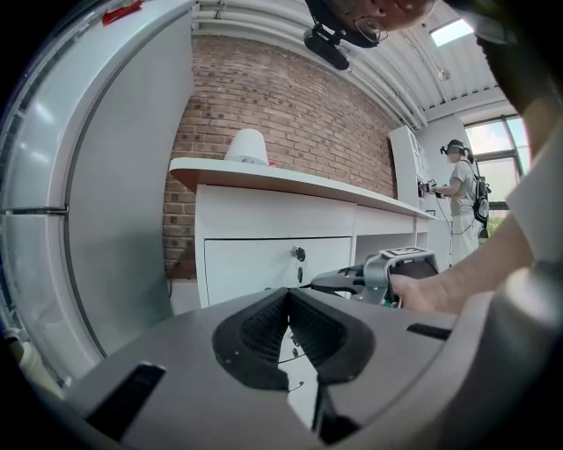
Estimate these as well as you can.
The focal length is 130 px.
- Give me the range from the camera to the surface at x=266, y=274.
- 207 mm
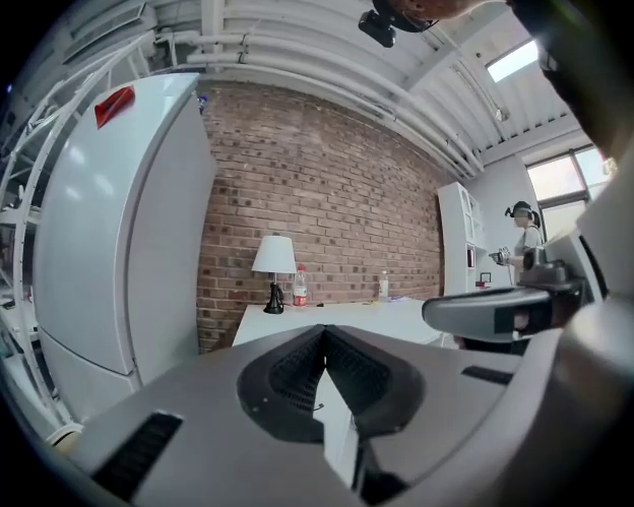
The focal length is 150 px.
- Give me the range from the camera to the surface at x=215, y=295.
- 736 mm
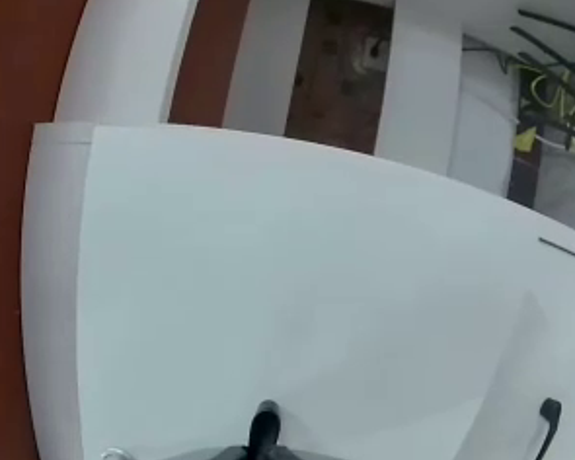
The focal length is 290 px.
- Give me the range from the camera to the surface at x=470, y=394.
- 103 mm
